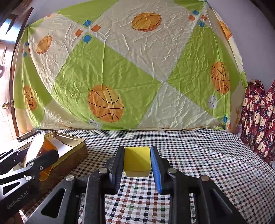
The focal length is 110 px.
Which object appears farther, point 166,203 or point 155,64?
point 155,64

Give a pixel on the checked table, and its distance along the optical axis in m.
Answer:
(189, 155), 0.282 m

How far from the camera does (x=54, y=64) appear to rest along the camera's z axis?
0.39 m

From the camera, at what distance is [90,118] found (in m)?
0.46

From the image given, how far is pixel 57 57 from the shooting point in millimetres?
383

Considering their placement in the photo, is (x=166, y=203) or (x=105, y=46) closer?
(x=166, y=203)

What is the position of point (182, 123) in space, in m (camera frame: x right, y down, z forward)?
(0.194, 0.046, 0.449)

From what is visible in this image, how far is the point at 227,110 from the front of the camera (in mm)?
415

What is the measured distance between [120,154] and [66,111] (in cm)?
49.4

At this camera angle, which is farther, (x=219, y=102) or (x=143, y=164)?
(x=219, y=102)

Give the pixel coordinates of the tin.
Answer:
(73, 151)

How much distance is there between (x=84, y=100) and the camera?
0.43 metres

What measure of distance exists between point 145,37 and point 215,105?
1.421 ft

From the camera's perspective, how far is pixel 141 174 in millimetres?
105

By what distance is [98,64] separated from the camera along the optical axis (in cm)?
40.2

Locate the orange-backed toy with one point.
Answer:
(43, 149)

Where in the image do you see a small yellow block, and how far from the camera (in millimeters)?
(137, 161), 103 millimeters

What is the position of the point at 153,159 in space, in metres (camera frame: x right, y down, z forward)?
(0.015, 0.044, 0.096)

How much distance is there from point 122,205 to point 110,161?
12.5 cm

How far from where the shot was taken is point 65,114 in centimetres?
46.7

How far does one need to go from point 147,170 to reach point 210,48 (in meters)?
0.58
